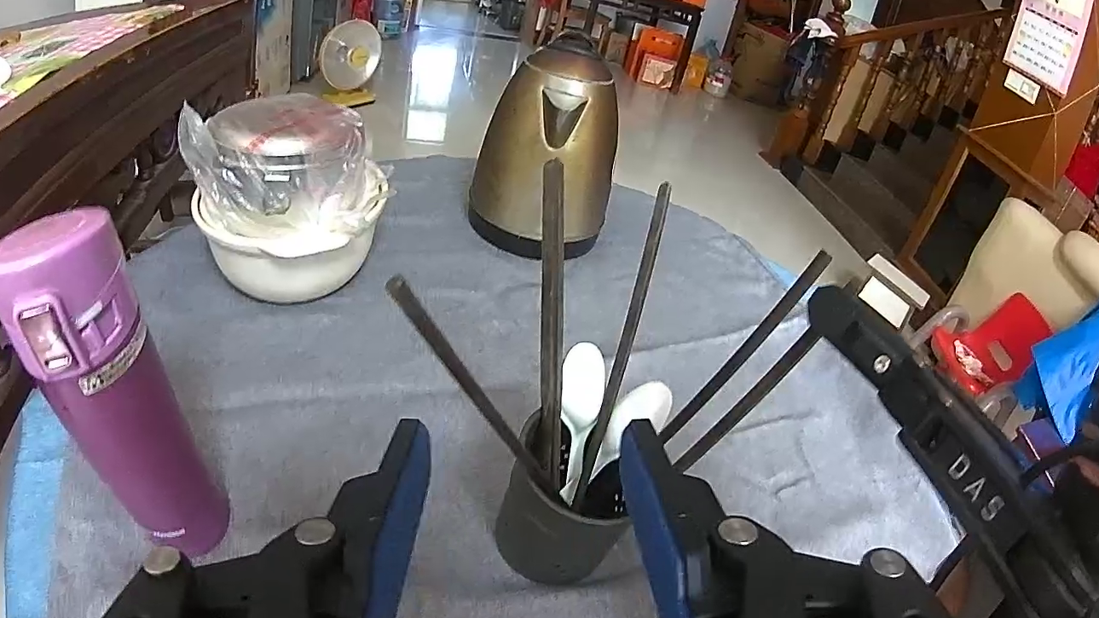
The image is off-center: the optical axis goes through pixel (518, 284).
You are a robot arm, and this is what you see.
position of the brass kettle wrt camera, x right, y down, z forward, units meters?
0.035, -0.181, 0.474

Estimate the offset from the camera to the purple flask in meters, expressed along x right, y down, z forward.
-0.177, 0.079, 0.200

